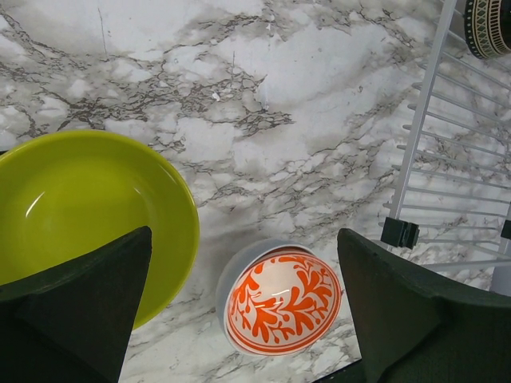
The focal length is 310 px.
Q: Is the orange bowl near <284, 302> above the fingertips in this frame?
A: Nope.
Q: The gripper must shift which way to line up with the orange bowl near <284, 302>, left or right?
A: Right.
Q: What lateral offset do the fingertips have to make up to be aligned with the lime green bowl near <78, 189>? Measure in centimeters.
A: Left by 10.3 centimeters.
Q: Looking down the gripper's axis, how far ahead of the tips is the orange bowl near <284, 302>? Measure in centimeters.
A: Around 4.9 centimeters.
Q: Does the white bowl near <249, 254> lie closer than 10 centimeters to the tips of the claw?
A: Nope.
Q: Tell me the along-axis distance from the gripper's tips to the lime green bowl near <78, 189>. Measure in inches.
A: Around 1.7 inches.
